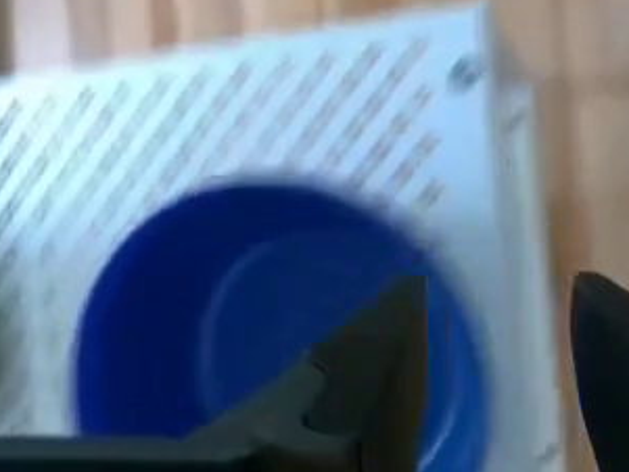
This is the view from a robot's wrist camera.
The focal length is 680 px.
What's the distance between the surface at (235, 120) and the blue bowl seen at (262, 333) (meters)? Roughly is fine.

~0.08 m

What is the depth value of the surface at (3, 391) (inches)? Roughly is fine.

~12 in

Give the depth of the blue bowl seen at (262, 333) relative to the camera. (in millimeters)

~230 mm

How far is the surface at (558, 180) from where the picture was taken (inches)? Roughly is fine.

~13 in

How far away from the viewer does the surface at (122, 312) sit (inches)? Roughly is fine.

~9 in

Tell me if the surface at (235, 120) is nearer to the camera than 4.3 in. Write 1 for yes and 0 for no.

0

